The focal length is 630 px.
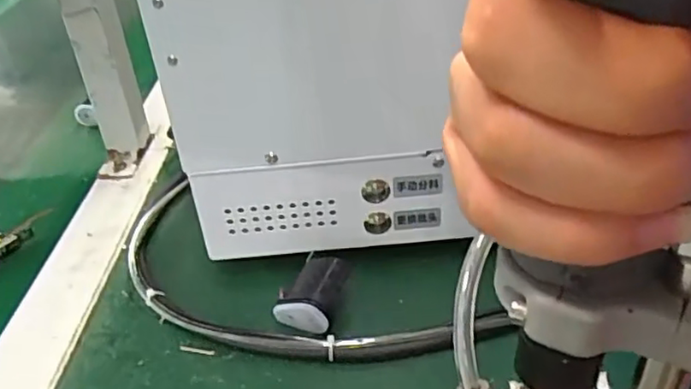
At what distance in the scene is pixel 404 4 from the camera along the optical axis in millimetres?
328

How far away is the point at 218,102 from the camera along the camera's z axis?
0.346 m

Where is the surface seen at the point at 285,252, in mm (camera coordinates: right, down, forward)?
(-39, 38, 407)

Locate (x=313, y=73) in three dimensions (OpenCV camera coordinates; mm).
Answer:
(-18, -67, 348)

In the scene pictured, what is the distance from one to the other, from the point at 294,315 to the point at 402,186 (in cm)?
10.0

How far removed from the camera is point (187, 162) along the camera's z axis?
36.4 centimetres

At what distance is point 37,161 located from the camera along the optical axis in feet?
1.925

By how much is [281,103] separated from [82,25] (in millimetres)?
221

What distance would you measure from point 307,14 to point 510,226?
223mm

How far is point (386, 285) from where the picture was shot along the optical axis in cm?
39.4

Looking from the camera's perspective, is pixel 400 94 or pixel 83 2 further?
pixel 83 2

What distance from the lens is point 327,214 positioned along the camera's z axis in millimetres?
391

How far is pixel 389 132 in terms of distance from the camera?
1.200 ft

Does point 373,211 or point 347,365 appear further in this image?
point 373,211

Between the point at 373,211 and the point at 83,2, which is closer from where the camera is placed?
the point at 373,211

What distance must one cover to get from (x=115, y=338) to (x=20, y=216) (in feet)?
0.648

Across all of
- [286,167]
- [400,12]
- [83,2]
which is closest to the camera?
[400,12]

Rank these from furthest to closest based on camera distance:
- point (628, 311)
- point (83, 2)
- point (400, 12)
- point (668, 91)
point (83, 2)
point (400, 12)
point (628, 311)
point (668, 91)

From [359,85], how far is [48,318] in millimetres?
240

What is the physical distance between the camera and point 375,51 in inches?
13.56

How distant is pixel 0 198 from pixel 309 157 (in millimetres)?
319

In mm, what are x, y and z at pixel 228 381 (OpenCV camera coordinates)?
(-64, 103, 346)

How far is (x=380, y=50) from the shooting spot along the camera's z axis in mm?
344
